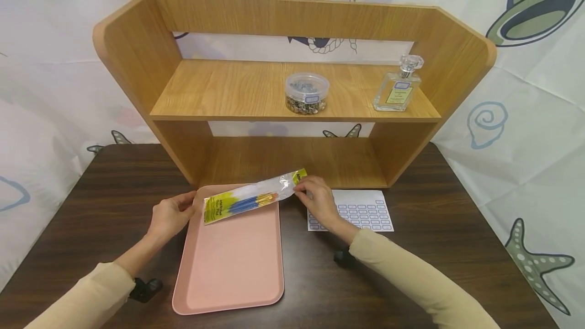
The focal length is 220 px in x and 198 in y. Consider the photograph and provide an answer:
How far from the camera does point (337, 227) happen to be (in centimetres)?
41.4

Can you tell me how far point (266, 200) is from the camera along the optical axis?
0.491 meters

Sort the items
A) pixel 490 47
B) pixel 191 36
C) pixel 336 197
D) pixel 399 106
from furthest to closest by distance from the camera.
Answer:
pixel 336 197 → pixel 191 36 → pixel 399 106 → pixel 490 47

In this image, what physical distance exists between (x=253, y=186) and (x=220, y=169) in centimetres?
12.0

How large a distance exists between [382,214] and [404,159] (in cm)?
15.7

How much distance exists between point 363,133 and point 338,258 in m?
0.424

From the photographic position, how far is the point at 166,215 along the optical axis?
390 millimetres

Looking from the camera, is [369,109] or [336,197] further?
[336,197]

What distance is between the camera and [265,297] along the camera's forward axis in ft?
1.321

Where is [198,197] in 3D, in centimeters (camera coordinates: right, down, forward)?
(-23.0, 8.3, 50.0)

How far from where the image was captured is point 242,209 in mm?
490

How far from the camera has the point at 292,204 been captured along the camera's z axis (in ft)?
1.775

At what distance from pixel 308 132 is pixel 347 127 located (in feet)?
0.401

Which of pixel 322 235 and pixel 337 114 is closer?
pixel 337 114

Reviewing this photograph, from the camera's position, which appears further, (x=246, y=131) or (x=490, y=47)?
(x=246, y=131)

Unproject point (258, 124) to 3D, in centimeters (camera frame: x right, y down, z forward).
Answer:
(-12.0, -13.2, 64.9)

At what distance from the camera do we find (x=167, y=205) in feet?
1.332

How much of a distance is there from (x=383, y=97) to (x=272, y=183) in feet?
1.022

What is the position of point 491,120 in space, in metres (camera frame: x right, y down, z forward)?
(0.467, -0.120, 0.533)

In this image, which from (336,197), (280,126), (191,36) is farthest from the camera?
(280,126)

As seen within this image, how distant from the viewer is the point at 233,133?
0.654 m

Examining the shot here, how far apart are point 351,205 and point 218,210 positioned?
0.318 metres

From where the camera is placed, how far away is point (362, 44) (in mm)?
468
